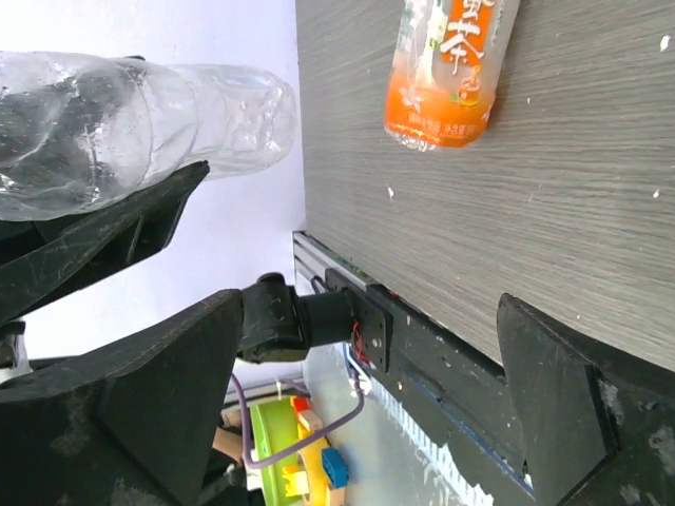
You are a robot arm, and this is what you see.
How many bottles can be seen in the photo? There are two bottles in view.
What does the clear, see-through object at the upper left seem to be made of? Clear plastic
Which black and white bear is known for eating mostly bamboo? The giant panda
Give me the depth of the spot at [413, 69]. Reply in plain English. From the look of it, the spot at [413, 69] is 250 millimeters from the camera.
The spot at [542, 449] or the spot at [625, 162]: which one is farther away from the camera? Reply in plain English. Ranking the spot at [542, 449] and the spot at [625, 162] by depth, the farther comes out as the spot at [625, 162].
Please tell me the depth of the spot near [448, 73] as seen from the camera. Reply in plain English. The estimated depth of the spot near [448, 73] from the camera is 242 millimeters.
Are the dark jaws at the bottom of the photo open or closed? Open
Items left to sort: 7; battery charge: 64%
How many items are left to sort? There are 7 items left to sort.
